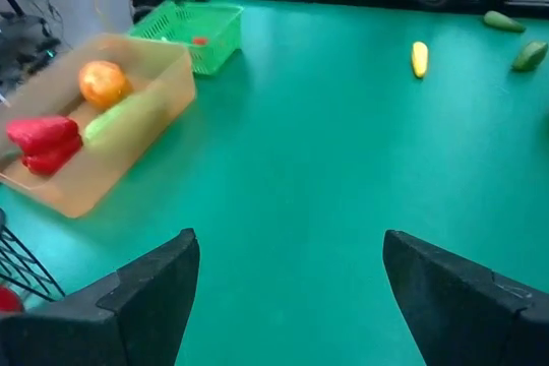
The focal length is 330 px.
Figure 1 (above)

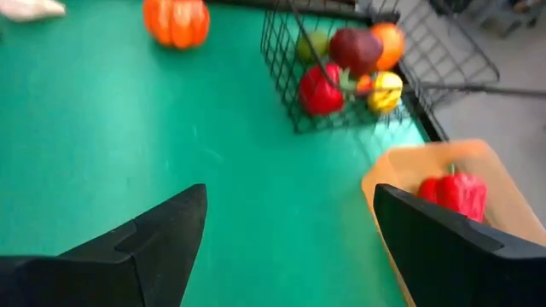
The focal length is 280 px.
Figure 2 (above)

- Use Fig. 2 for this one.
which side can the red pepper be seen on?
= right
